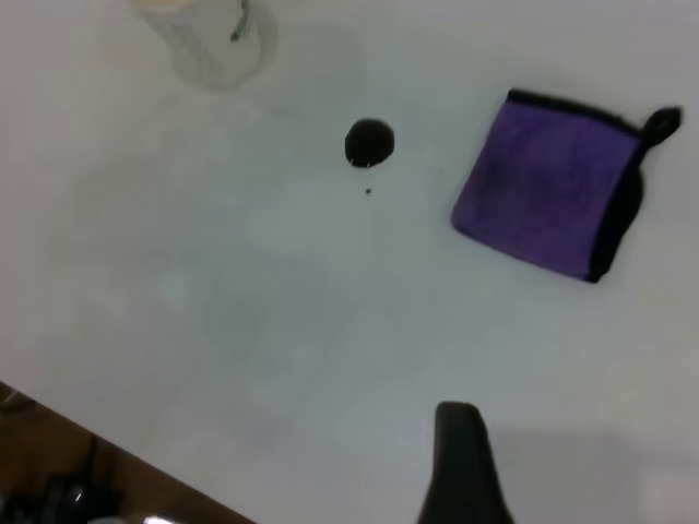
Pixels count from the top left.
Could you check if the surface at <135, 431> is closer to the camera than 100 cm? yep
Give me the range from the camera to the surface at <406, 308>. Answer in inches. Roughly 18.3 in from the viewpoint.
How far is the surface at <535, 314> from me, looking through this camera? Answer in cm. Roughly 45.0 cm.
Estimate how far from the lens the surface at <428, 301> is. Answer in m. The surface at <428, 301> sits about 0.463 m away.
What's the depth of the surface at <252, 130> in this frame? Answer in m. Roughly 0.524 m.
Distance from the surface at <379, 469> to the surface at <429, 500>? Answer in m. 0.362 m or so.
